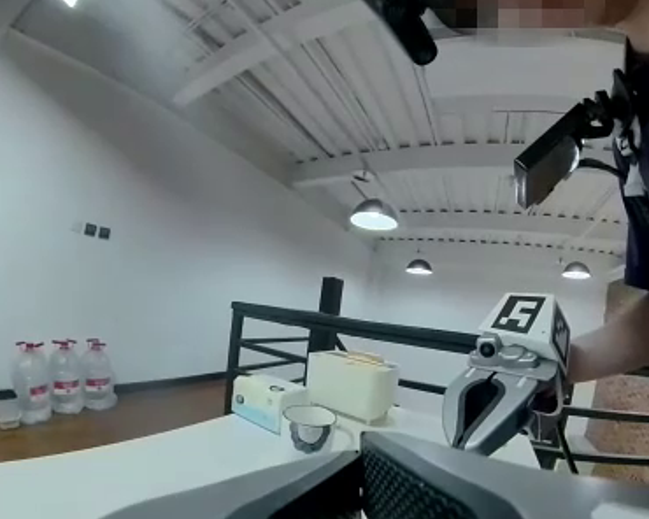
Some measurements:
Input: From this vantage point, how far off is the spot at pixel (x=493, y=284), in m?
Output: 4.117 m
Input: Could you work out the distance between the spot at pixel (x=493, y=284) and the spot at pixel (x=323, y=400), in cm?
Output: 462.5 cm
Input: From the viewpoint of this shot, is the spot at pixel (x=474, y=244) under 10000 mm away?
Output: yes
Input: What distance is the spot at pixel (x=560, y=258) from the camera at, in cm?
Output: 365.3 cm
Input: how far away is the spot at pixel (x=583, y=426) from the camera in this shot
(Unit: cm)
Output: 245.9 cm
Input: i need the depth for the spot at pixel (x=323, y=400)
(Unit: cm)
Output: 56.5 cm
